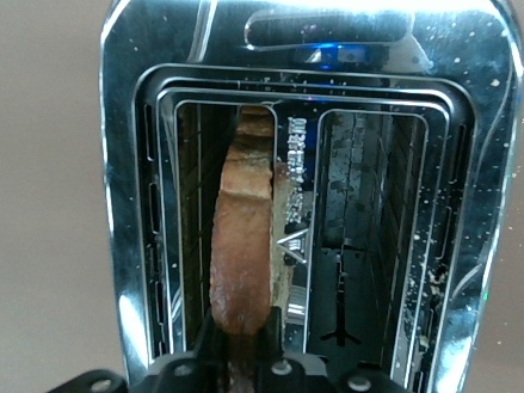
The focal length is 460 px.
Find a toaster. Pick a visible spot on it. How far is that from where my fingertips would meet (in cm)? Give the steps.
Where the fingertips would meet: pixel (243, 333), depth ≈ 16.4 cm
Toaster: pixel (376, 44), depth ≈ 14.8 cm
Ahead = object depth - fingertip depth = 14.8 - 16.4 = -1.6 cm
Right of the fingertips ≈ 4.4 cm
Down from the fingertips ≈ -9.8 cm
Straight-line distance = √(ahead² + right² + down²) = √((-1.6)² + 4.4² + (-9.8)²) = 10.9 cm
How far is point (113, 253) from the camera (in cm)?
18.9
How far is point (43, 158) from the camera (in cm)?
38.7
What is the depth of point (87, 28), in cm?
34.5
